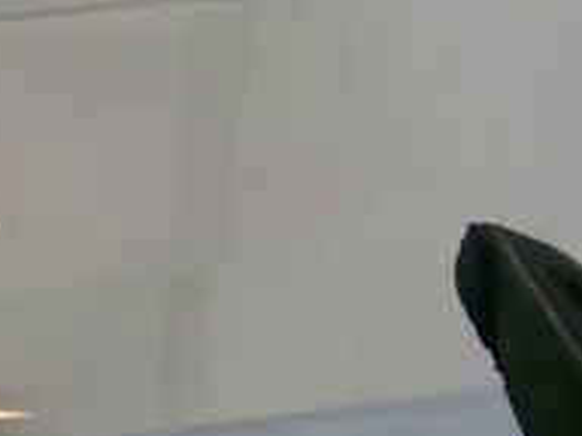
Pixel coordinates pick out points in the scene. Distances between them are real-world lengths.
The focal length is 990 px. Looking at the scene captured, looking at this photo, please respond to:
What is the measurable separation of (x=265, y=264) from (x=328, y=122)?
0.426 ft

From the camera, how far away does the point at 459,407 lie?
3.149 feet

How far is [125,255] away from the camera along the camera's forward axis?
1.997 ft

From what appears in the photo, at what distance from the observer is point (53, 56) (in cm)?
46.8

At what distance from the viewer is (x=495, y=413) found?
0.958 meters

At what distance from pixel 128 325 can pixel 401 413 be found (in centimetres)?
35.9

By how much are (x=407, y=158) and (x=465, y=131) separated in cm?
3.4

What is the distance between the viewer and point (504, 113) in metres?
0.611

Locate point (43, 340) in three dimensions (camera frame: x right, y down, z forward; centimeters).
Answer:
(-16.8, 8.4, 66.2)

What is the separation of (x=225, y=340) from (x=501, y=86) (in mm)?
264

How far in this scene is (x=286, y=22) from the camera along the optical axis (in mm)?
501

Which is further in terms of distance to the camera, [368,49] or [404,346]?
[404,346]

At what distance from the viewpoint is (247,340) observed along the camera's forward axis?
2.424 ft

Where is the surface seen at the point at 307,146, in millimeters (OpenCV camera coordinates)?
(6, -40, 580)

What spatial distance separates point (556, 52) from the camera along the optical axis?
22.91 inches

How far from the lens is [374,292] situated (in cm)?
73.2

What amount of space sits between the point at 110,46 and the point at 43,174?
0.092m

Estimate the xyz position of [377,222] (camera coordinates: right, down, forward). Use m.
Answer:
(0.050, 0.003, 0.664)

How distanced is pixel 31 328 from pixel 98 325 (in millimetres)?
46

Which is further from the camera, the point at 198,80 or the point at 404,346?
the point at 404,346
